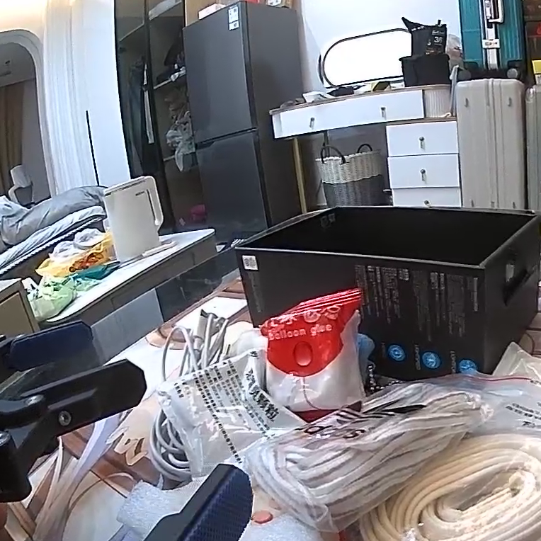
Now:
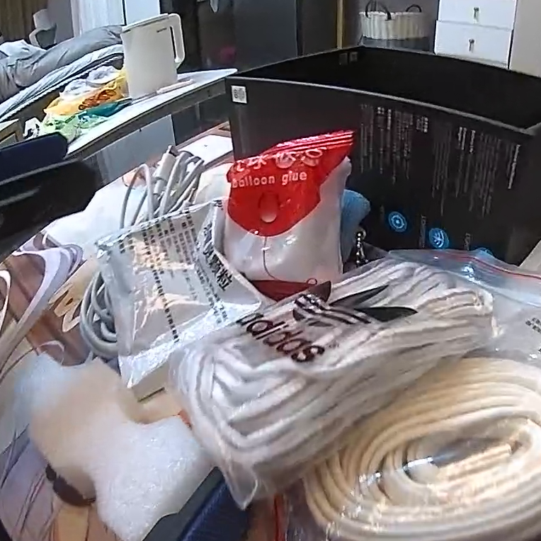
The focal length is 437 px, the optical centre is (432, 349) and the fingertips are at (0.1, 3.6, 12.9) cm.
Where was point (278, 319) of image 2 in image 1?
[326, 424]
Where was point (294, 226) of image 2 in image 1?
[326, 367]
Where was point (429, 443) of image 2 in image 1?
[451, 497]
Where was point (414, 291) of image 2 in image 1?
[424, 397]
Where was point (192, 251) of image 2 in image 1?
[239, 393]
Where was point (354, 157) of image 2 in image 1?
[359, 308]
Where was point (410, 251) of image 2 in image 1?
[411, 378]
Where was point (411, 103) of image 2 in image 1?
[392, 259]
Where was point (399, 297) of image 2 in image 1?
[414, 401]
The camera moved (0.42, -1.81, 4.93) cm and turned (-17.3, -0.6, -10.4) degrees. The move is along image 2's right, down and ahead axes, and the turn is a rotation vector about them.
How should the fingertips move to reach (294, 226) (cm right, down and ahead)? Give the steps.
Match in image 1: (326, 367)
Lens distortion: too large to triangulate
Depth by eye: about 15.1 cm
Right of the camera: about -5.1 cm
Down from the camera: about -4.5 cm
Offset = (right, down, depth) - fingertips = (-5.1, -4.5, 15.1) - (0.1, 3.6, 12.9) = (-5.2, -8.1, 2.2) cm
Would closing now pinch that exact spot? no
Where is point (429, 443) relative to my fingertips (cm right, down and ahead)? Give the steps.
Match in image 1: (451, 497)
Lens distortion: too large to triangulate
Depth by eye: about 11.6 cm
Right of the camera = (x - centre x) * depth / focal length = (429 - 432) * 11.6 / 437 = -0.1 cm
Down from the camera = (y - centre y) * depth / focal length = (443 - 349) * 11.6 / 437 = 2.5 cm
Offset = (right, down, depth) - fingertips = (-0.1, 2.5, 11.6) - (0.1, 3.6, 12.9) = (-0.2, -1.1, -1.3) cm
Would closing now pinch that exact spot? maybe
